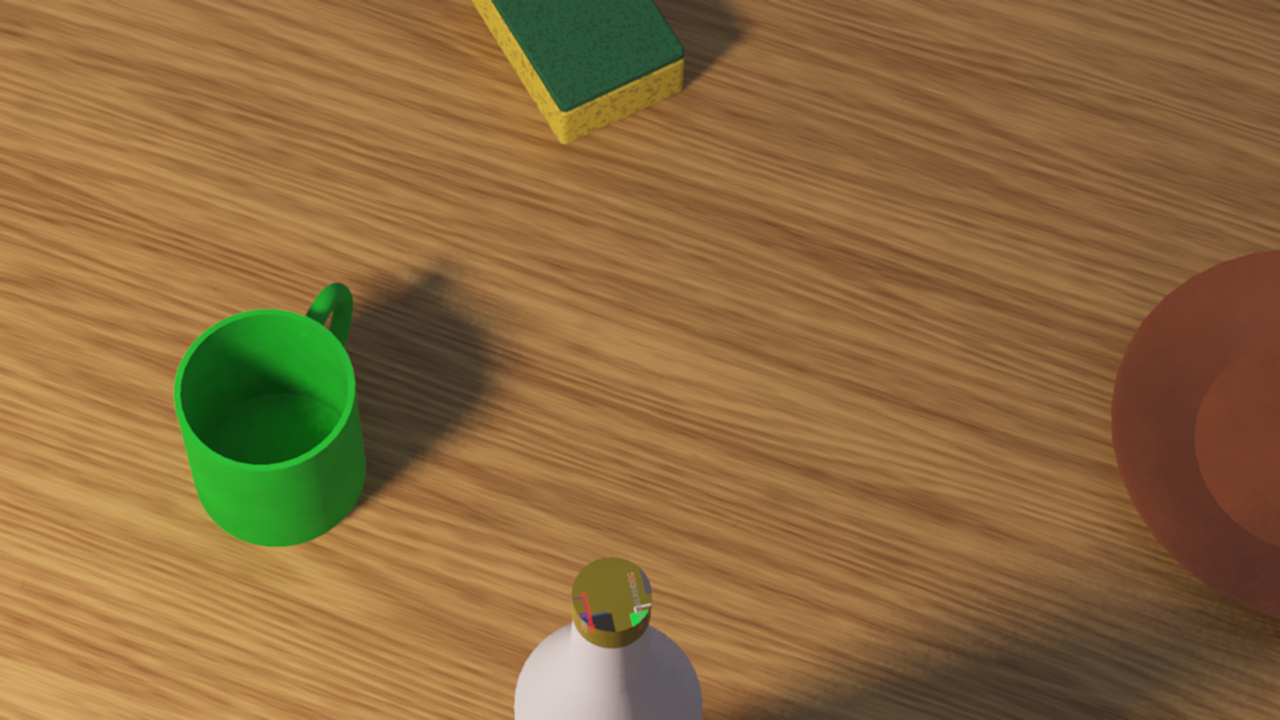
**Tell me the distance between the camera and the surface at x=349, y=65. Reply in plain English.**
The surface at x=349, y=65 sits 163 centimeters from the camera.

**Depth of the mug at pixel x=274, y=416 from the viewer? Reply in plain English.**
The estimated depth of the mug at pixel x=274, y=416 from the camera is 154 centimeters.

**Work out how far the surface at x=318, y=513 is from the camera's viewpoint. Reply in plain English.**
The range from the camera to the surface at x=318, y=513 is 149 centimeters.

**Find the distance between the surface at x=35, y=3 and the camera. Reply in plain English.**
The distance from the camera to the surface at x=35, y=3 is 165 centimeters.

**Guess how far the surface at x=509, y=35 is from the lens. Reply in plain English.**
From the lens, the surface at x=509, y=35 is about 161 centimeters away.

